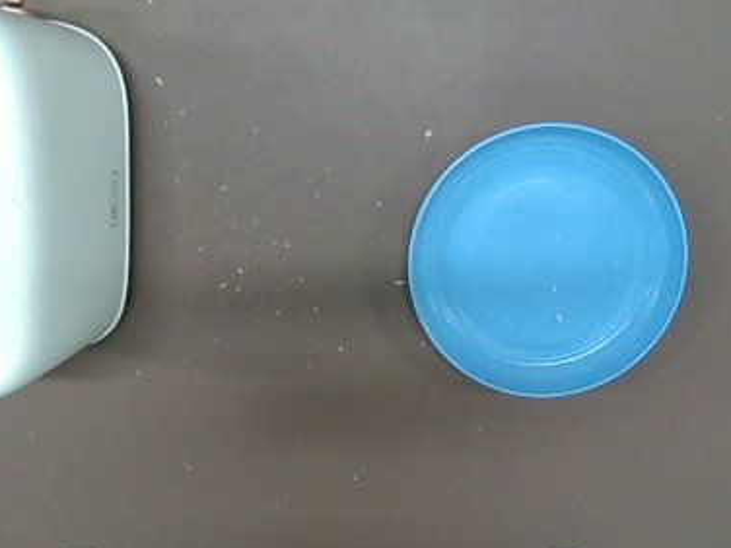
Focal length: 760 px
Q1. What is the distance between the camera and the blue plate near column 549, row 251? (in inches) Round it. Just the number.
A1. 22

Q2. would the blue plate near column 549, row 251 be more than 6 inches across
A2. yes

